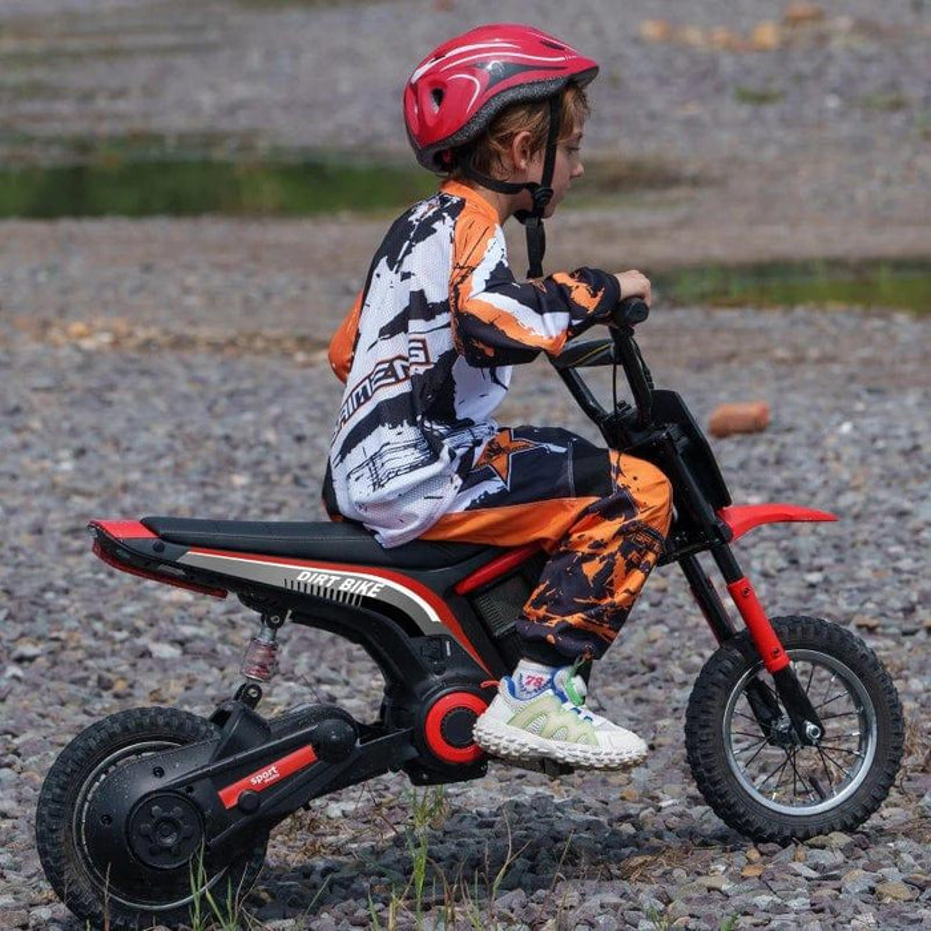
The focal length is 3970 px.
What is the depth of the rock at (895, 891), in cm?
989.1
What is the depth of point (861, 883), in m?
10.039
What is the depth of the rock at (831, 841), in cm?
1061.7
